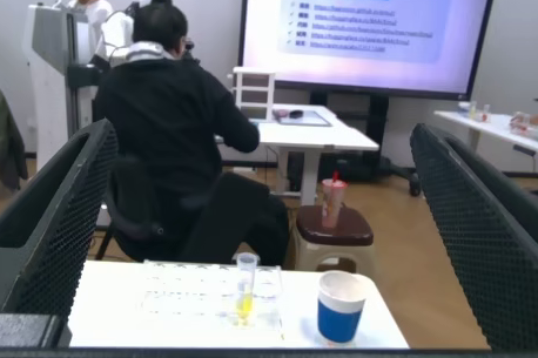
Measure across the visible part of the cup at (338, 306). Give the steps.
Physical size ~ 6.3 cm
Edges: (319, 306), (362, 308)
Apparent size = sqrt((362 - 319)**2 + (308 - 306)**2) = 43 px
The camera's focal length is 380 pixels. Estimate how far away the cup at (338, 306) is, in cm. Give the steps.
Distance = focal length * physical size / apparent size = 380 * 6.3 / 43 = 55.7 cm
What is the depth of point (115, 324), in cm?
60.7
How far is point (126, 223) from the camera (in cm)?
134.4
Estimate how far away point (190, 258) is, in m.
1.20
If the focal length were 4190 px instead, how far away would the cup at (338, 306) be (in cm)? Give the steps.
Distance = focal length * physical size / apparent size = 4190 * 6.3 / 43 = 613.9 cm
